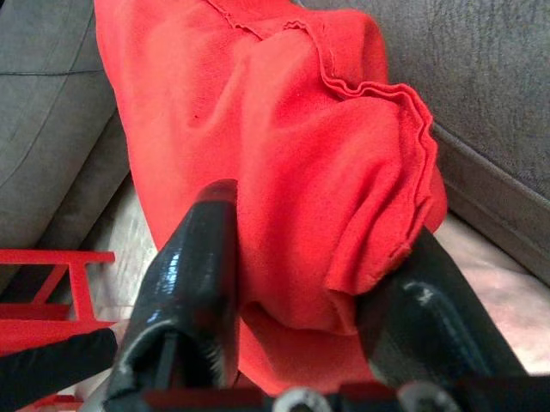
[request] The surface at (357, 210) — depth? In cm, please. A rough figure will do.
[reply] It's 6 centimeters away.
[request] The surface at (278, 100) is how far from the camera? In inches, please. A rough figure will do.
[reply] The surface at (278, 100) sits about 3 inches away.
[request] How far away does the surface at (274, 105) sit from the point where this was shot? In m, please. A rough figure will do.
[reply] Roughly 0.08 meters.
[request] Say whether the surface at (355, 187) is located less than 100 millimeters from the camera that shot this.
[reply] yes
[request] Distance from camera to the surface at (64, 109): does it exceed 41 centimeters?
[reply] yes
